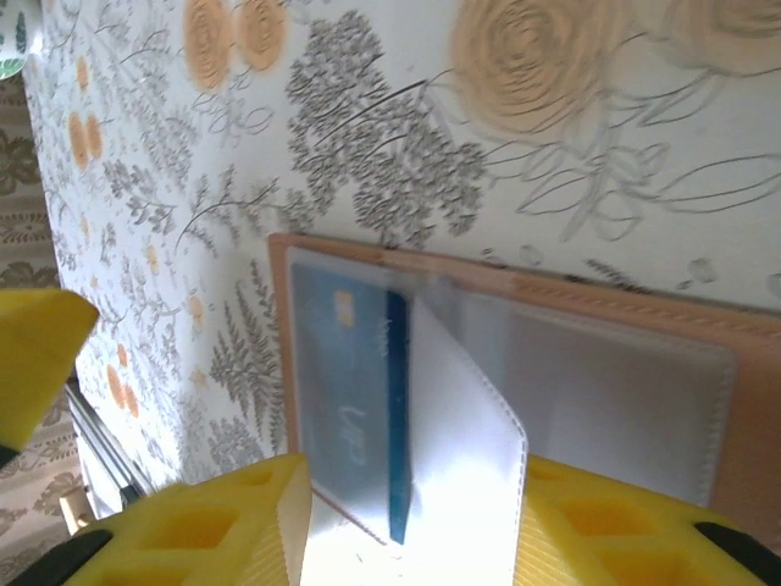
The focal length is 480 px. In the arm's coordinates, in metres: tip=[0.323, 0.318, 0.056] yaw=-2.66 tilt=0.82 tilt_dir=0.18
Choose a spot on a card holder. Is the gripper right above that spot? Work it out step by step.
Card holder: pixel (751, 427)
Going straight down, the gripper lands at: (513, 406)
Offset right in the image ≈ 0.048 m
Offset up in the image ≈ 0.011 m, after correcting for the viewing angle (in raw pixels, the point is below the landing spot)
Image right, in the arm's axes = (cos(yaw), sin(yaw)) = (cos(-2.66), sin(-2.66)) = (-0.886, -0.463)
Image up, in the arm's axes = (-sin(yaw), cos(yaw)) = (0.463, -0.886)
Move = offset right * image right + offset up * image up = 0.048 * (-0.886, -0.463) + 0.011 * (0.463, -0.886) = (-0.037, -0.032) m
Target = tip + move = (0.323, 0.318) + (-0.037, -0.032) = (0.286, 0.286) m
Distance to move = sqrt((-0.037)^2 + (-0.032)^2) = 0.049 m
Lined up (within 0.02 m)? 0.049 >= 0.02, so no
